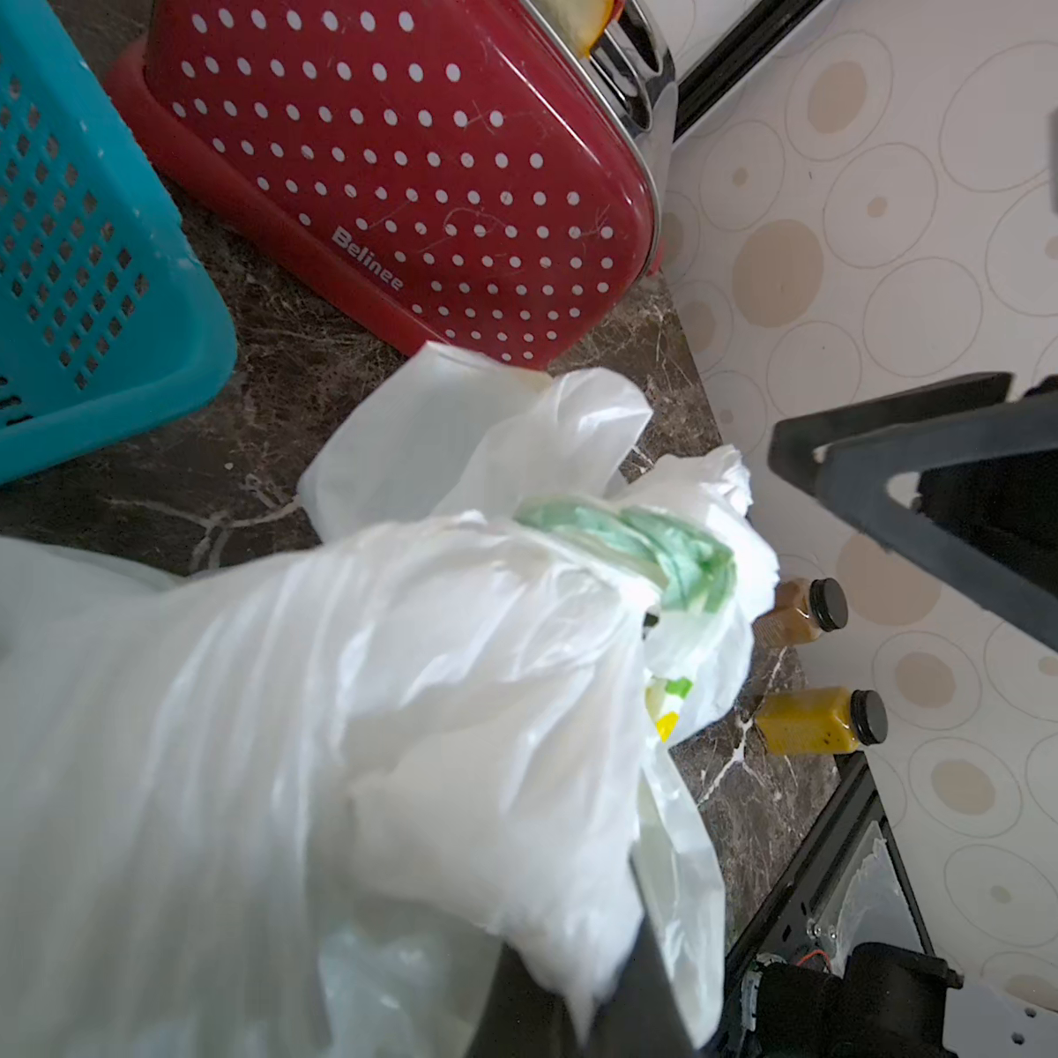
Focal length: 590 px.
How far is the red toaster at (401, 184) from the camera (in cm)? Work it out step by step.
True size ≈ 25.7 cm
Edges: (180, 184), (661, 184)
Size in pixels = 661 − 180 = 481 px
Depth = focal length × true size / size in pixels = 590 × 25.7 / 481 = 31.5 cm
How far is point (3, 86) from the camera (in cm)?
21.6
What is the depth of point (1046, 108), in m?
0.50
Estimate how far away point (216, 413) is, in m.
0.32
